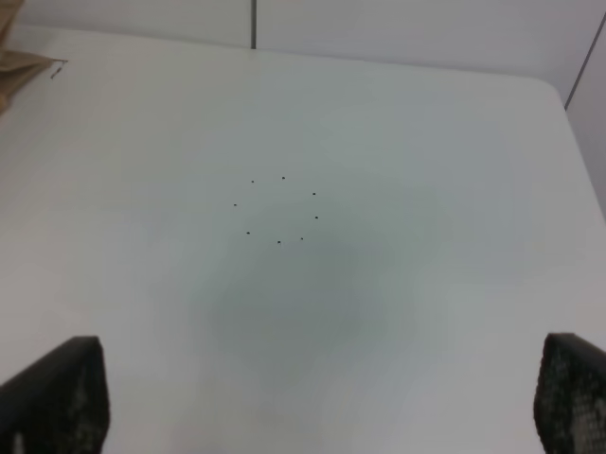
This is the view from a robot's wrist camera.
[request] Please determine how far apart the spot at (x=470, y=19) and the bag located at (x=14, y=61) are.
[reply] 19.9 in
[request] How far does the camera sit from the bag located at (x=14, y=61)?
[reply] 24.3 in
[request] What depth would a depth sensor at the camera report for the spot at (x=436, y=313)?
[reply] 18.2 in
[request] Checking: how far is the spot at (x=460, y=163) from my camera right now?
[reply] 23.1 in
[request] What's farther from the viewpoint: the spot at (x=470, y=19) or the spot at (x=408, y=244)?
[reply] the spot at (x=470, y=19)
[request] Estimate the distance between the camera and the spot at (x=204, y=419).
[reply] 15.5 in
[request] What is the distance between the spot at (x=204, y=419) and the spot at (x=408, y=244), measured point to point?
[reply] 9.0 in
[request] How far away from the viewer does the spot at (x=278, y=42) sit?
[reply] 27.8 in
